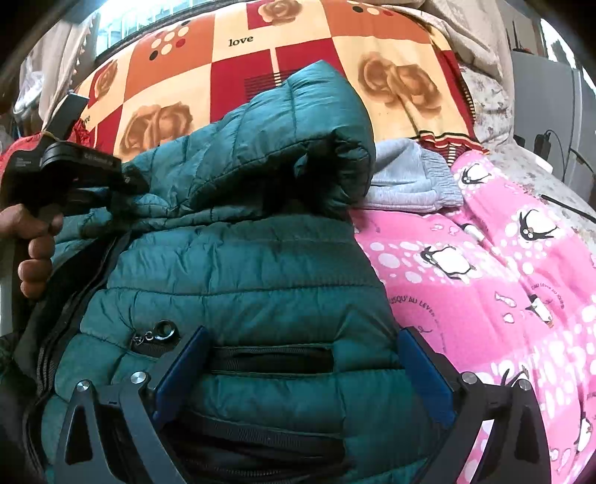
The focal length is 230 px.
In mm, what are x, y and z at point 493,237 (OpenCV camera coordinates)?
(237, -33, 207)

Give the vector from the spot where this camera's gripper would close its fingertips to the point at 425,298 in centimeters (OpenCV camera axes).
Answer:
(8.8, -1.2, 1.6)

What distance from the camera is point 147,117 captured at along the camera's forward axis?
34.9 cm

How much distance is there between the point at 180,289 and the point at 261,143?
4.54 inches

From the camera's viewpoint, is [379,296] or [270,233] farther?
[270,233]

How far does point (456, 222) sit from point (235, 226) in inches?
11.09

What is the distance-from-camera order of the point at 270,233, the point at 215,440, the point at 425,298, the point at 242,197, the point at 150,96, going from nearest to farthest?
the point at 215,440
the point at 425,298
the point at 270,233
the point at 242,197
the point at 150,96

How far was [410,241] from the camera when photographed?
21.1 centimetres

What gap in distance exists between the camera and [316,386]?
85 mm

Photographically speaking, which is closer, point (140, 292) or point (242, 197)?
point (140, 292)

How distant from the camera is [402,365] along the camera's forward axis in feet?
0.306

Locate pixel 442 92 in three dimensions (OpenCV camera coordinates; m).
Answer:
(0.295, -0.356, 0.306)

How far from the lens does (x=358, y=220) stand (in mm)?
250

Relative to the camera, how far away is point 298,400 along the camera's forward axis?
0.262 feet

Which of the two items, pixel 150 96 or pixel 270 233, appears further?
pixel 150 96

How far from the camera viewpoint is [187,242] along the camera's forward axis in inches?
6.48

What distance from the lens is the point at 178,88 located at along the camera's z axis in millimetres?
336

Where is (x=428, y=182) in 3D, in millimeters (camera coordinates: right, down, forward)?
(184, -117, 278)

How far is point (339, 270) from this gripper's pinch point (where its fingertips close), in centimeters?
4.1

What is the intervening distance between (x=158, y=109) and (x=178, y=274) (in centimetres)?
46.8

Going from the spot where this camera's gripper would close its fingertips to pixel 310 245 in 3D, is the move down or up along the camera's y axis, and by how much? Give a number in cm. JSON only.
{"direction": "up", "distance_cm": 4.9}

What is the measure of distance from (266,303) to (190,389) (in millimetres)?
57

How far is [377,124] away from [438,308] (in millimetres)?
356

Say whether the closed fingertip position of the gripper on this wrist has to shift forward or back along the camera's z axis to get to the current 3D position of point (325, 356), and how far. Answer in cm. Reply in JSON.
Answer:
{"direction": "back", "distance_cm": 3.3}

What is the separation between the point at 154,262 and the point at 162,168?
140 millimetres

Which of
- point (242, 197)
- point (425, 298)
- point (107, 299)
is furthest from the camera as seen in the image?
point (242, 197)

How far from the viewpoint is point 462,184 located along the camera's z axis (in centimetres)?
27.0
